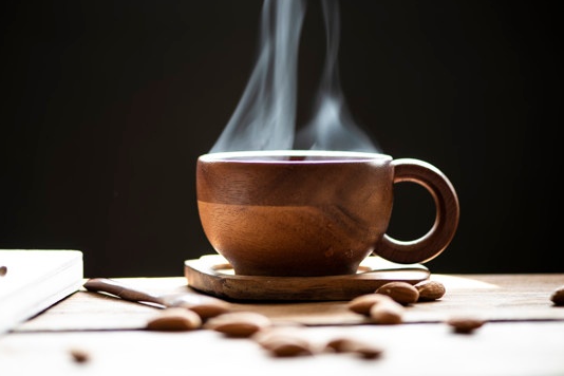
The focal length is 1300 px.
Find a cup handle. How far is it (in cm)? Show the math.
Location: (442, 214)
Edge pixels: (415, 262), (432, 166)
Apparent size = sqrt((432 - 415)^2 + (262 - 166)^2) = 97 px
Physical size ≈ 4.5 cm
Depth = focal length * physical size / apparent size = 1300 * 4.5 / 97 = 60.3 cm
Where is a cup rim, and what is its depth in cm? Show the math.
Location: (285, 154)
Edge pixels: (199, 156), (391, 156)
Apparent size = 391 - 199 = 192 px
Physical size ≈ 9.3 cm
Depth = focal length * physical size / apparent size = 1300 * 9.3 / 192 = 63.0 cm
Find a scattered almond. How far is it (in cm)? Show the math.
Location: (239, 323)
Edge pixels: (204, 325), (270, 322)
Apparent size = sqrt((270 - 204)^2 + (325 - 322)^2) = 66 px
Physical size ≈ 2.6 cm
Depth = focal length * physical size / apparent size = 1300 * 2.6 / 66 = 51.2 cm
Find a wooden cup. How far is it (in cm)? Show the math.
Location: (315, 209)
Edge pixels: (199, 207), (458, 213)
Apparent size = sqrt((458 - 199)^2 + (213 - 207)^2) = 259 px
Physical size ≈ 11.3 cm
Depth = focal length * physical size / apparent size = 1300 * 11.3 / 259 = 56.7 cm
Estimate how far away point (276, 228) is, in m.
0.561
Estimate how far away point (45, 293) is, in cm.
56.2
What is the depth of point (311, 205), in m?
0.558
